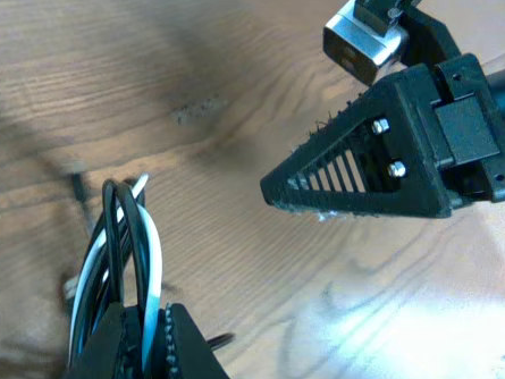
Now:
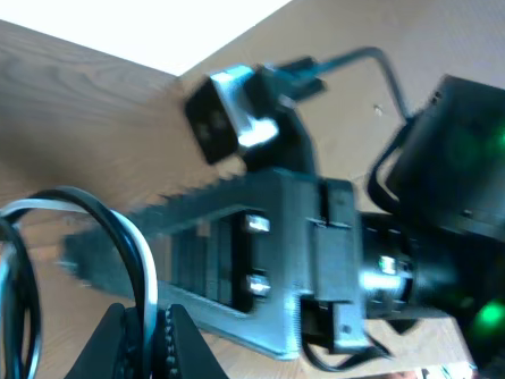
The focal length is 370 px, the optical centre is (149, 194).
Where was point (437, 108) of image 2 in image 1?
moved
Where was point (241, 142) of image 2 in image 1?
moved
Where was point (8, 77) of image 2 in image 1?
out of view
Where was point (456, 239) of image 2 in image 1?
moved
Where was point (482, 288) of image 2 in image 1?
moved
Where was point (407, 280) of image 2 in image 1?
out of view
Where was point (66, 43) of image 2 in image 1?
out of view
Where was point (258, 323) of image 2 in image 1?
moved
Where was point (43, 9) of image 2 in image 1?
out of view
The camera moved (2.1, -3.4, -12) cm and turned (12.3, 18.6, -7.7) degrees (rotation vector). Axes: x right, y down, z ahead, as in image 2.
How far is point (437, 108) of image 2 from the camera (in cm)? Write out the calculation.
Same point in image 1: it moved, so can't triangulate
Depth ≈ 16.5 cm
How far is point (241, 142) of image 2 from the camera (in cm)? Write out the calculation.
Same point in image 1: it moved, so can't triangulate
Depth ≈ 17.4 cm
